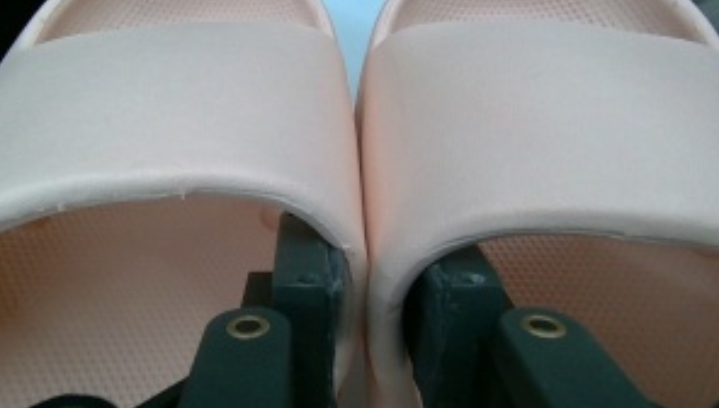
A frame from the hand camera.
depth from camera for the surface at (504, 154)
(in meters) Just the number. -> 0.085
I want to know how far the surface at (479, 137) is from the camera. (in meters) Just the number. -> 0.089
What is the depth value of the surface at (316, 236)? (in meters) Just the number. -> 0.088
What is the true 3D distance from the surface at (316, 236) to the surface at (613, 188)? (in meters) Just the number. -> 0.045
